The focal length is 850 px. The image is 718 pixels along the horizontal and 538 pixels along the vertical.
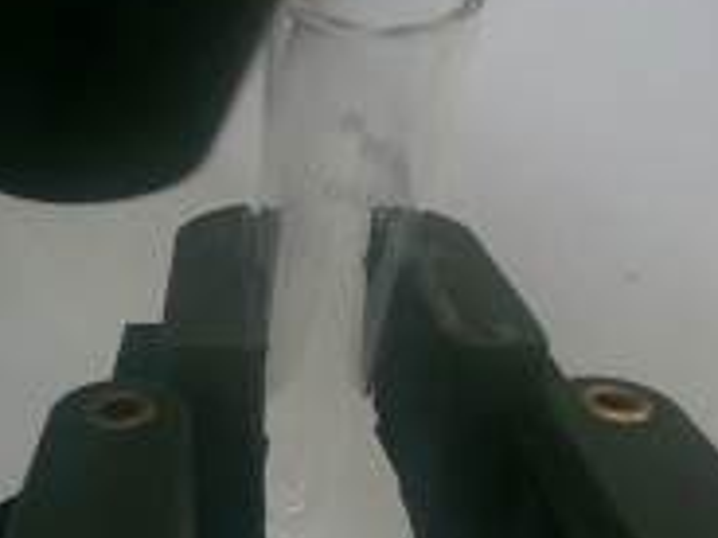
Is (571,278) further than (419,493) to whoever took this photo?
Yes

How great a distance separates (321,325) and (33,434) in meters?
0.105

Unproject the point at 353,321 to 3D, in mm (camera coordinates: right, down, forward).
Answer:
(-1, 6, 90)

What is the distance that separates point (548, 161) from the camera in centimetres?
22.3

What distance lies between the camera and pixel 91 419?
7.0cm

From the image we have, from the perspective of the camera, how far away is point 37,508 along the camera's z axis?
0.194 ft

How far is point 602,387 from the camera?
80 millimetres

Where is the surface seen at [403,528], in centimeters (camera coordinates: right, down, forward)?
(0.8, 5.0, 16.5)

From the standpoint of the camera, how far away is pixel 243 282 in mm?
88

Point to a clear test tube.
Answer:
(349, 173)

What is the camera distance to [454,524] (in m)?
0.083

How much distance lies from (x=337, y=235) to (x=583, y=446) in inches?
1.15

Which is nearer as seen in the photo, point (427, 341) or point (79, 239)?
point (427, 341)

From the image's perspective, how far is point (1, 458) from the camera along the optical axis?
166 mm

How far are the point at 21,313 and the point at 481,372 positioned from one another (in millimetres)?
138

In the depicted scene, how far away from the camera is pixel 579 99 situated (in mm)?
236

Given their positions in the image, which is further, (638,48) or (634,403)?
(638,48)

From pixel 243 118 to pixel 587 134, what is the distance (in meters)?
0.089
